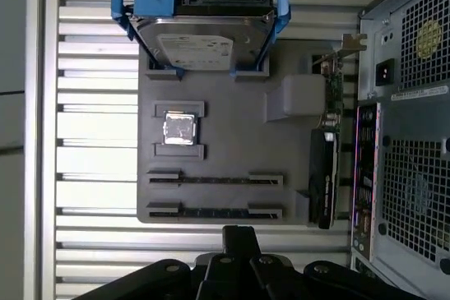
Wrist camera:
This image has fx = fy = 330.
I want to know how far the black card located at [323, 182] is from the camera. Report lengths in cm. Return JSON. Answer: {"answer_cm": 29.2}
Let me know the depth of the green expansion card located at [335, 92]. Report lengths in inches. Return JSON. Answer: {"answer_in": 11.7}
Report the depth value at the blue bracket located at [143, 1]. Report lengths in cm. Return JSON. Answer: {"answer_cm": 20.8}
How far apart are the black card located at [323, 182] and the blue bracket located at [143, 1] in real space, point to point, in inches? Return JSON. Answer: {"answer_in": 8.3}
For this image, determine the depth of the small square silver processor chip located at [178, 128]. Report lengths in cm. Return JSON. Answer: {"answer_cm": 34.9}
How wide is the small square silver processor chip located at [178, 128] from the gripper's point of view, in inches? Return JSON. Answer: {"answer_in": 1.4}
